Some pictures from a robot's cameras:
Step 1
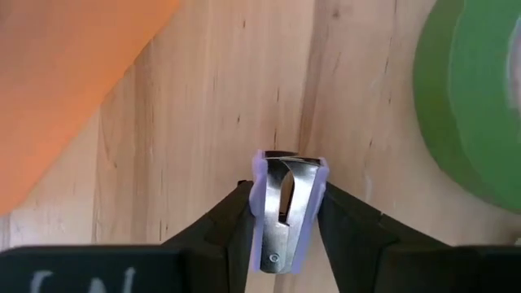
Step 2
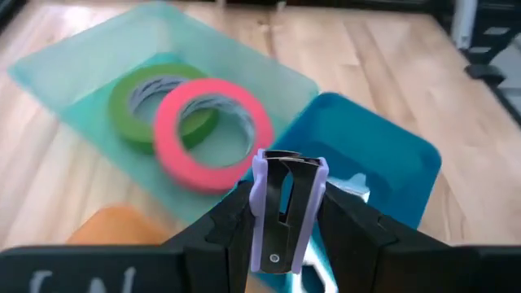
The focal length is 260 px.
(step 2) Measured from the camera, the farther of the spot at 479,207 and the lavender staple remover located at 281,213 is the spot at 479,207.
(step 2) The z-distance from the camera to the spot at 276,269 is 10.0 centimeters.
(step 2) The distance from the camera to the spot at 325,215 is 9.2 centimeters.
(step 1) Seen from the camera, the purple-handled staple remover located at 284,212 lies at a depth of 9.6 centimeters.
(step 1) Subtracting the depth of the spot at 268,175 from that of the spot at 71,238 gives 2.6 centimeters.
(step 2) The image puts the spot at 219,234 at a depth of 6.4 centimeters.
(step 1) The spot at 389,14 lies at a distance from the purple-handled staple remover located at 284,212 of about 8.5 centimeters.
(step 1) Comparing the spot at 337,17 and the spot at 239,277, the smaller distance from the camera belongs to the spot at 239,277.
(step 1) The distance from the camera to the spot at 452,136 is 8.6 centimeters.
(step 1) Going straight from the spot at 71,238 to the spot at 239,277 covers 8.9 centimeters.
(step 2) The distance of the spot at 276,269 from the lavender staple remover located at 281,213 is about 2.2 centimeters.
